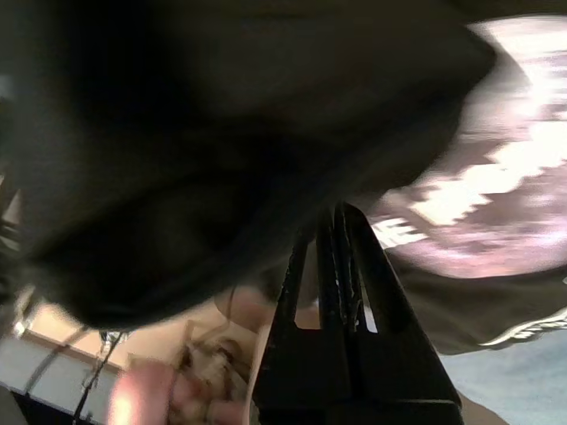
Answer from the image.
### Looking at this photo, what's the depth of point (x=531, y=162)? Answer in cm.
About 13.8 cm

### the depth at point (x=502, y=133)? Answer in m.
About 0.130 m

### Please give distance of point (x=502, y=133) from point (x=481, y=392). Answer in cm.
About 31.5 cm

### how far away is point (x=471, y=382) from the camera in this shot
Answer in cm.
About 33.5 cm

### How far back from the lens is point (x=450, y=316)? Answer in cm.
About 20.9 cm

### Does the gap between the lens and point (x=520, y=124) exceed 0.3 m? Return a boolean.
False

